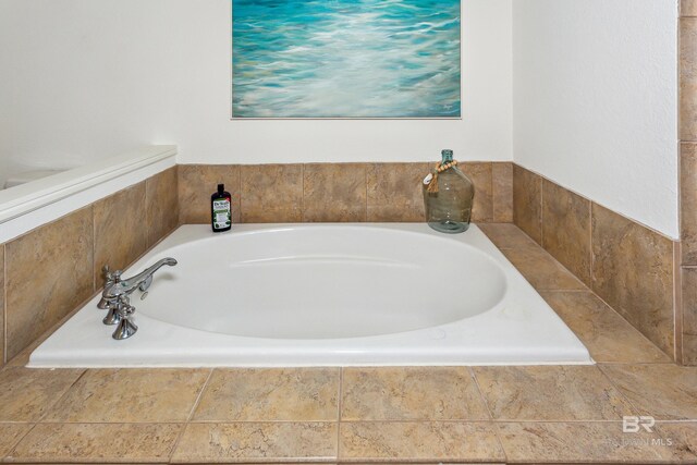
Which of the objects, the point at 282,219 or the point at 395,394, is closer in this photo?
the point at 395,394

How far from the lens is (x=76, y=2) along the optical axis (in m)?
2.10

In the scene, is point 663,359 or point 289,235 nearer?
point 663,359

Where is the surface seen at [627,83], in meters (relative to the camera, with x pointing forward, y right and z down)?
(1.20, 0.70, -0.37)

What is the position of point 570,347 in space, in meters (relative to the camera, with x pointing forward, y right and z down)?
(1.05, 0.48, 0.25)

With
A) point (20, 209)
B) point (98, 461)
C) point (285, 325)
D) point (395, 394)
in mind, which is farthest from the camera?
point (285, 325)

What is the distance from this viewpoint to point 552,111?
175 centimetres

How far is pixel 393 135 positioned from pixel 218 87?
816 millimetres

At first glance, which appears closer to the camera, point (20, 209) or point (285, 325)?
point (20, 209)

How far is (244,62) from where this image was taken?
2.15 m

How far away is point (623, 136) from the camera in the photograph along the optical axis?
1.24 m

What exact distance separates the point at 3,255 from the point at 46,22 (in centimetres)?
153

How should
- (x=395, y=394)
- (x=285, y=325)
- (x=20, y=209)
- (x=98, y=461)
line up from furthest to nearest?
(x=285, y=325)
(x=20, y=209)
(x=395, y=394)
(x=98, y=461)

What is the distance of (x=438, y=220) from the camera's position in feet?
6.86

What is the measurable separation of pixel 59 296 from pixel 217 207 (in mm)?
847

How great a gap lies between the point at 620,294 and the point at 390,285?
3.04 feet

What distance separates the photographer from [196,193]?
2.20m

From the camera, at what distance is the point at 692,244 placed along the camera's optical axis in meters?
1.01

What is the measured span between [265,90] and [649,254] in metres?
1.64

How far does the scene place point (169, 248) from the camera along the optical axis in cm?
182

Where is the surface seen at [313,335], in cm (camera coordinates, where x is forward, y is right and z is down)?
(191, -14, 41)

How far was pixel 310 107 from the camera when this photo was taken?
2172 mm

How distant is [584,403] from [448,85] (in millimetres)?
1619
